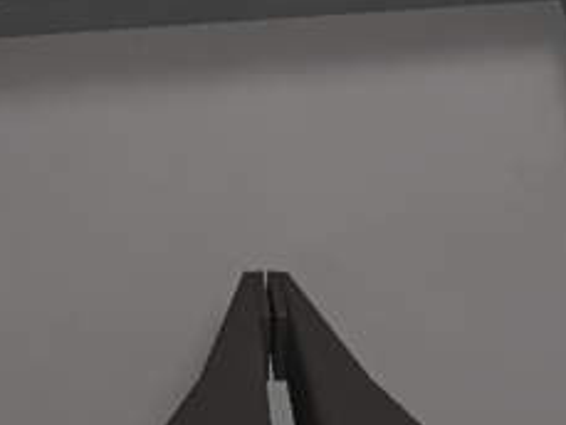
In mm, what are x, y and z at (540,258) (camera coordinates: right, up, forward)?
(69, -11, 164)

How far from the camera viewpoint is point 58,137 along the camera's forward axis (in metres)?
0.139

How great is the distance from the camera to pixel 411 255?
0.511 feet

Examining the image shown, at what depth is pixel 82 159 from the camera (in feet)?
0.459

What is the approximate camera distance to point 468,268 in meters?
0.159

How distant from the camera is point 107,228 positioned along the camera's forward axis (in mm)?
139

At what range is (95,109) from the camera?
5.60 inches

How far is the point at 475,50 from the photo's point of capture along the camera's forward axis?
170mm

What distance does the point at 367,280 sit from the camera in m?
0.152
